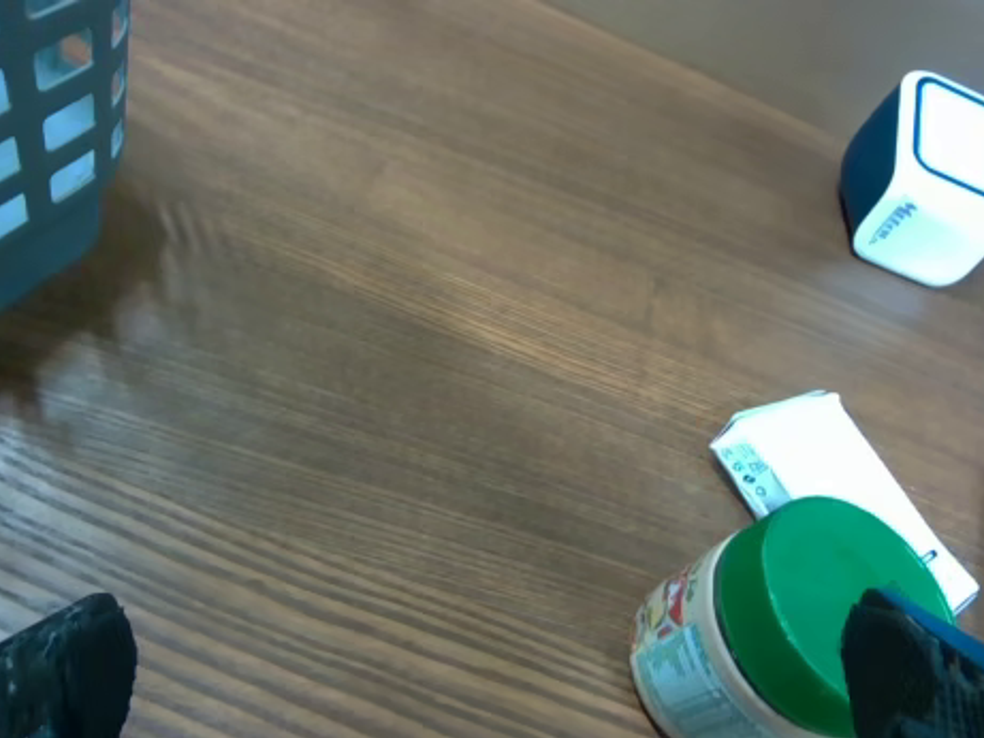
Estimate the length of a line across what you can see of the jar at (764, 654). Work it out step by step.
Physical size ≈ 10.0 cm
Edge pixels: (661, 728), (911, 550)
Size in pixels = √((911 − 661)² + (728 − 550)²) = 307 px
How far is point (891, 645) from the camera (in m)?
0.083
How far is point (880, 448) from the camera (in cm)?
37.0
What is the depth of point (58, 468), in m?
0.233
